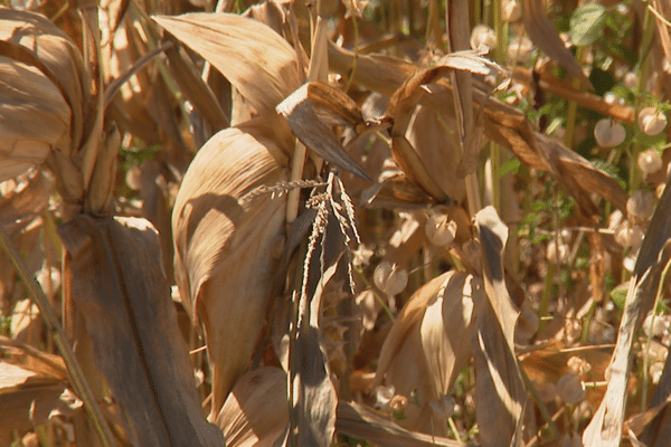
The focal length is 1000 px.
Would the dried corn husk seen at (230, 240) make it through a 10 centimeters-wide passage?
yes
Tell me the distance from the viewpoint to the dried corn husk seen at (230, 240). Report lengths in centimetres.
77.4 centimeters
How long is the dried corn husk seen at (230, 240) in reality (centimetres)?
22.9 centimeters
